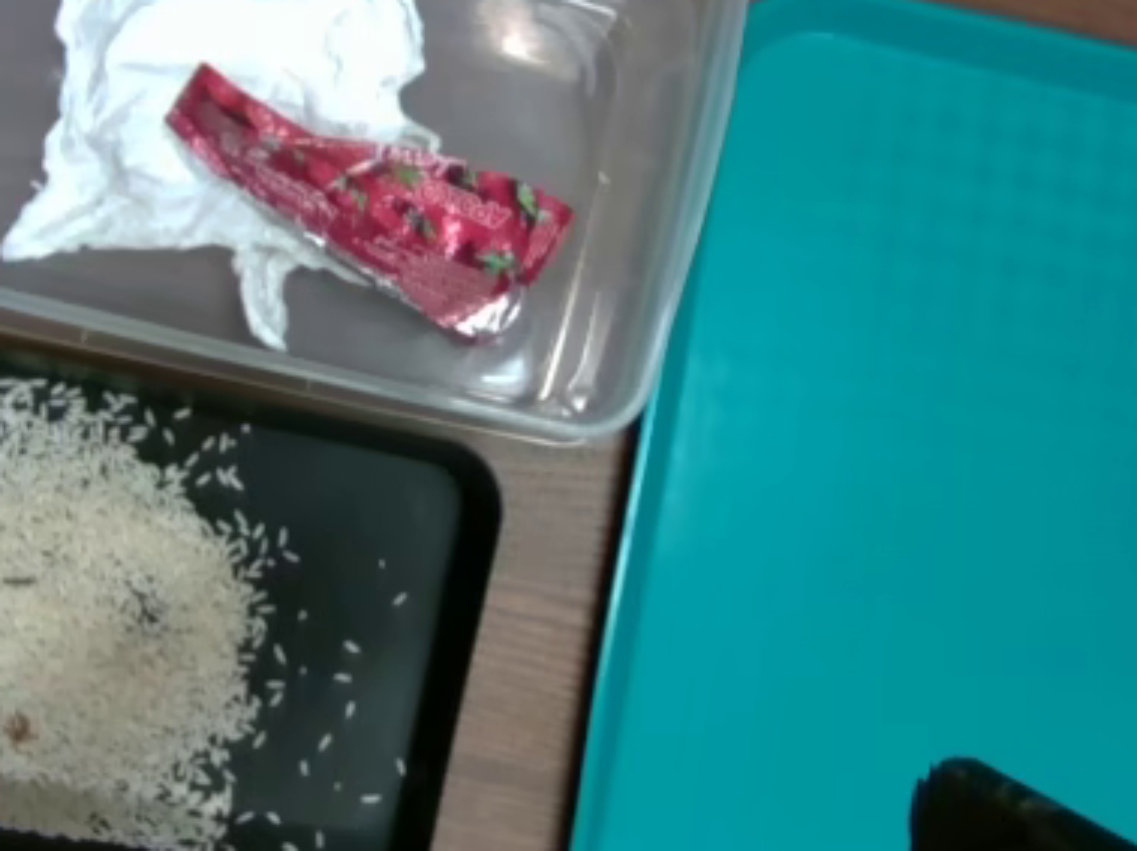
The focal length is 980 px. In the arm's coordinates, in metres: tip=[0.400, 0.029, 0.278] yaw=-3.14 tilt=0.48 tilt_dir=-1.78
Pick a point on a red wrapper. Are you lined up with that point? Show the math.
Red wrapper: pixel (452, 233)
Where the gripper would land: (371, 548)
Error right in the picture ~ 0.026 m
Error up in the picture ~ 0.113 m
Picture right, in the arm's axes = (cos(yaw), sin(yaw)) = (cos(-3.14), sin(-3.14)) = (-1.000, -0.002)
Picture up, in the arm's axes = (-sin(yaw), cos(yaw)) = (0.002, -1.000)
Move = error right * picture right + error up * picture up = 0.026 * (-1.000, -0.002) + 0.113 * (0.002, -1.000) = (-0.026, -0.113) m
Target = tip + move = (0.400, 0.029) + (-0.026, -0.113) = (0.374, -0.084) m
Distance to move = sqrt((-0.026)**2 + (-0.113)**2) = 0.116 m
Lined up (within 0.02 m)? 0.116 >= 0.02, so no
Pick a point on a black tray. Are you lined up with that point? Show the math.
Black tray: pixel (383, 497)
Where the gripper would land: (371, 548)
Error right in the picture ~ 0.004 m
Error up in the picture ~ 0.020 m
Picture right, in the arm's axes = (cos(yaw), sin(yaw)) = (cos(-3.14), sin(-3.14)) = (-1.000, -0.002)
Picture up, in the arm's axes = (-sin(yaw), cos(yaw)) = (0.002, -1.000)
Move = error right * picture right + error up * picture up = 0.004 * (-1.000, -0.002) + 0.020 * (0.002, -1.000) = (-0.004, -0.020) m
Target = tip + move = (0.400, 0.029) + (-0.004, -0.020) = (0.396, 0.009) m
Distance to move = sqrt((-0.004)**2 + (-0.020)**2) = 0.02040 m
Lined up (within 0.02 m)? 0.02040 >= 0.02, so no
